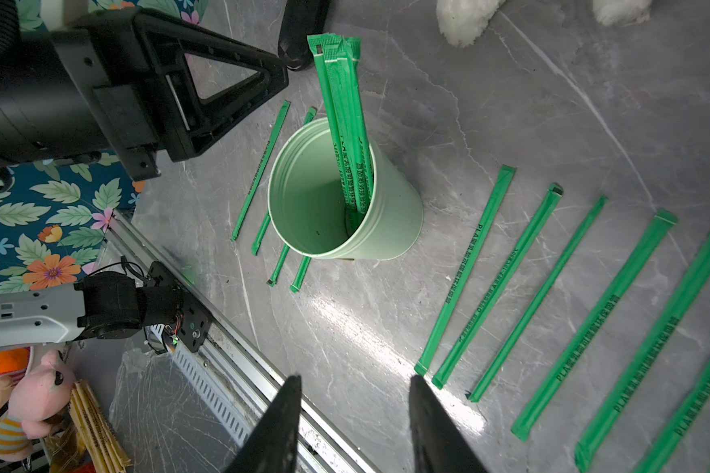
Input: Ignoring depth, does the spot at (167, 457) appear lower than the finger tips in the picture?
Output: Yes
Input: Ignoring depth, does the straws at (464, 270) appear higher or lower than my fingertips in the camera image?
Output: Higher
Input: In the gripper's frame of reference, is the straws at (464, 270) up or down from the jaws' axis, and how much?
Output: Down by 0.078 m
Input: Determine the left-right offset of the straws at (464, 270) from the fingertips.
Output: Right by 0.128 m
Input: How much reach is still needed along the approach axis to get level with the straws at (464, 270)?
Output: 0.192 m
